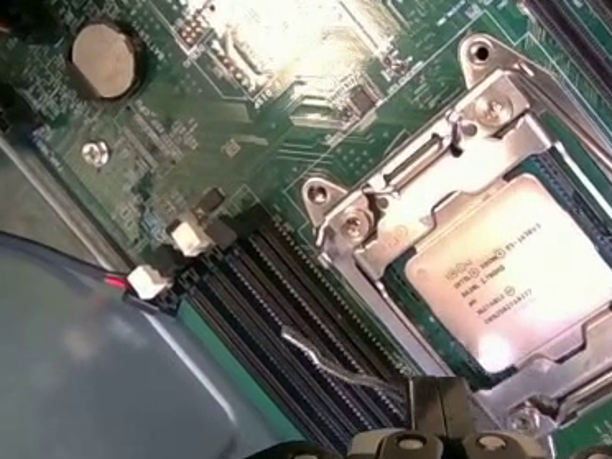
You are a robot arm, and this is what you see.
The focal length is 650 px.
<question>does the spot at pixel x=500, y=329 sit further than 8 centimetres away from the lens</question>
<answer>yes</answer>
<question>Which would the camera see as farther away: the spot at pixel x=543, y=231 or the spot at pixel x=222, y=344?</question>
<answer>the spot at pixel x=222, y=344</answer>
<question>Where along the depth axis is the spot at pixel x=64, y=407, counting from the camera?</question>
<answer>approximately 16.4 centimetres</answer>
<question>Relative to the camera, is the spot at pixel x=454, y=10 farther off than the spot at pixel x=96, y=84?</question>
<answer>no</answer>
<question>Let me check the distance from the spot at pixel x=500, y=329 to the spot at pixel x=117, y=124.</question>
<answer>approximately 12.3 centimetres</answer>
